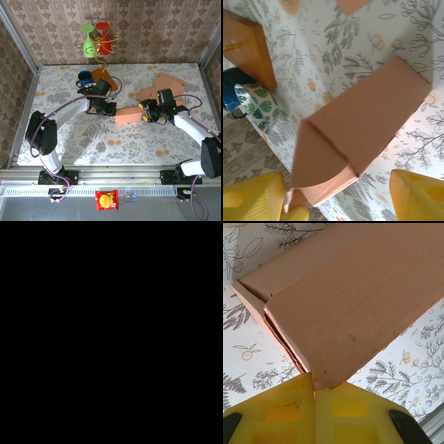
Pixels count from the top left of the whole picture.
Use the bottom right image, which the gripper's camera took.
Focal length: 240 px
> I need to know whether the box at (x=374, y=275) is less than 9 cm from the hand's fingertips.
Yep.
